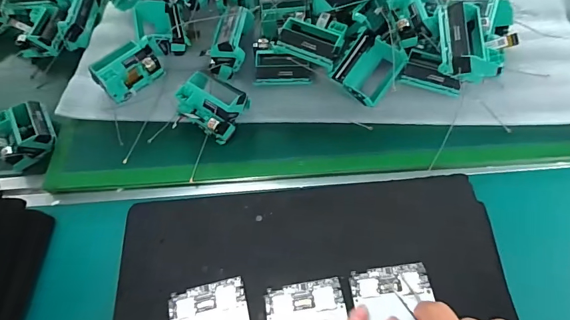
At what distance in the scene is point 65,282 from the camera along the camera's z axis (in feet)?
1.231

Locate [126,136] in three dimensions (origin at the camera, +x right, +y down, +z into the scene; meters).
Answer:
(-0.184, -0.028, 0.428)

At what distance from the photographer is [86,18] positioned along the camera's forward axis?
50.6 cm

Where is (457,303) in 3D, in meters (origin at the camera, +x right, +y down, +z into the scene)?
(0.142, 0.118, 0.318)

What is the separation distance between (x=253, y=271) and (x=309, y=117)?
18.5 cm

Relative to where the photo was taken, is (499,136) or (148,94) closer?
(499,136)

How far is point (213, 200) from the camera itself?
37.7 cm

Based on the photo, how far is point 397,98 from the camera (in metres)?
0.423

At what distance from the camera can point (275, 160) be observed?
43.4 cm

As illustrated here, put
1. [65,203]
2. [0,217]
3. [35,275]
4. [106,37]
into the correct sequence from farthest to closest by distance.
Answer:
[106,37] > [65,203] > [35,275] > [0,217]

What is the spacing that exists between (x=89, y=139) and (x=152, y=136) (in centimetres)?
7.4

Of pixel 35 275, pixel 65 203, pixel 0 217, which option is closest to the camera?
pixel 0 217

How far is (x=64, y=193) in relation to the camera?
0.411 metres

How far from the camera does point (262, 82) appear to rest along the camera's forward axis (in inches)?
16.81

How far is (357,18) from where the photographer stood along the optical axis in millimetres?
416

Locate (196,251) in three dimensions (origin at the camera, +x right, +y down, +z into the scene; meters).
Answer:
(-0.085, 0.088, 0.359)

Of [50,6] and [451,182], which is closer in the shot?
[451,182]

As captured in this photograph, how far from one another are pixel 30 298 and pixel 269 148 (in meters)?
0.279

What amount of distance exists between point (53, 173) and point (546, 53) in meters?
0.576

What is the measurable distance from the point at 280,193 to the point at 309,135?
0.298ft

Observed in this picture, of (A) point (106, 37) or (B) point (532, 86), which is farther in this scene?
(A) point (106, 37)

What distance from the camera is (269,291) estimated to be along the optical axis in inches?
13.11

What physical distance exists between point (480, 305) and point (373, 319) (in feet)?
0.290
